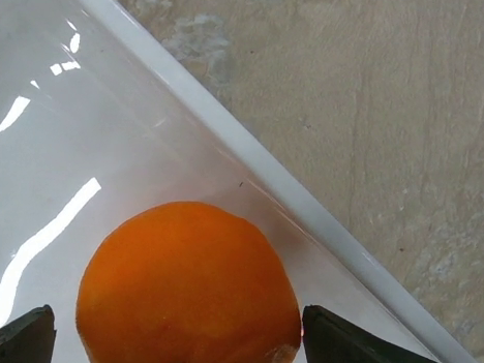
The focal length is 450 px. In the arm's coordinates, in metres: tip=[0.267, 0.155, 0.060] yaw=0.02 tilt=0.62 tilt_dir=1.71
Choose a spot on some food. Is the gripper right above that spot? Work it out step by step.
Food: pixel (189, 314)
Where the gripper would land: (178, 328)
Gap right in the picture ≈ 0.005 m
Gap up in the picture ≈ 0.015 m
Picture right, in the arm's axes = (cos(yaw), sin(yaw)) = (cos(0.02), sin(0.02)) = (1.000, 0.020)
Picture up, in the arm's axes = (-sin(yaw), cos(yaw)) = (-0.020, 1.000)
Move = gap right · picture right + gap up · picture up = 0.005 · (1.000, 0.020) + 0.015 · (-0.020, 1.000) = (0.005, 0.015) m
New position = tip + move = (0.267, 0.155) + (0.005, 0.015) = (0.272, 0.170) m
Length of the move = √(0.005² + 0.015²) = 0.016 m
Lined up (within 0.02 m)? 0.016 < 0.02, so yes
